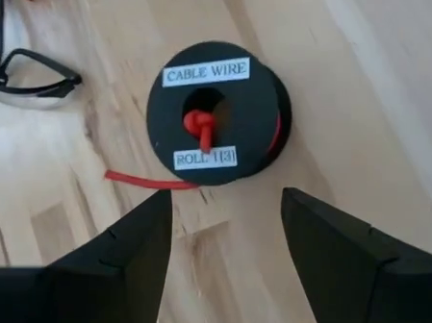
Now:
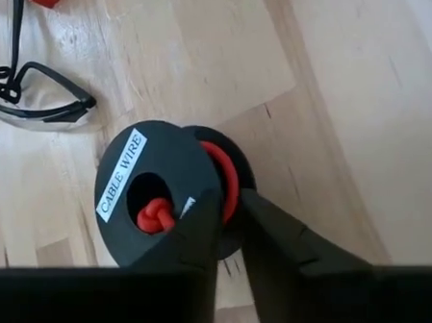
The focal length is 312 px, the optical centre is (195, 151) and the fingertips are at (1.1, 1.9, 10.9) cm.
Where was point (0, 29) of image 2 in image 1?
out of view
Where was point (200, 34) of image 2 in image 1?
[169, 14]
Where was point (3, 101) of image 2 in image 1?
out of view
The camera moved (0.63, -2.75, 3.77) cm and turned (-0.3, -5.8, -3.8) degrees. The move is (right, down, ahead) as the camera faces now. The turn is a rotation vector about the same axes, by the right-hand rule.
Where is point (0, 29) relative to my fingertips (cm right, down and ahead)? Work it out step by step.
Match in image 1: out of view, so can't triangulate
Estimated depth ≈ 26.6 cm
Right of the camera ≈ -16.9 cm
Down from the camera ≈ -10.5 cm
Offset = (right, down, depth) - fingertips = (-16.9, -10.5, 26.6) - (1.1, 1.9, 10.9) = (-18.0, -12.4, 15.7) cm
Is that point where the fingertips would close? no
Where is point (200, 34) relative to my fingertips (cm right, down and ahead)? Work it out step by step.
Match in image 1: (169, 14)
Lens distortion: small
Corrected for the turn = (169, 14) rotated by (0.3, 5.8, 3.8) degrees = (210, 12)
Disparity in y = 12 - 34 = -22 px
Pixels from centre = 12 - 151 = -139 px
Depth = (focal length * move down - pixels from centre * move ahead) / disparity = (312 * (-2.75) - (-139) * 3.77) / (-22) = (-858 - (-524.03)) / (-22) = -333.97 / (-22) = 15.2 cm
Right of the camera = (x - centre x) * depth / focal length = (200 - 195) * 15.2 / 312 = 0.2 cm
Down from the camera = (y - centre y) * depth / focal length = (34 - 151) * 15.2 / 312 = -5.7 cm
Offset = (right, down, depth) - fingertips = (0.2, -5.7, 15.2) - (1.1, 1.9, 10.9) = (-0.9, -7.6, 4.3) cm
Is that point where the fingertips would close? no
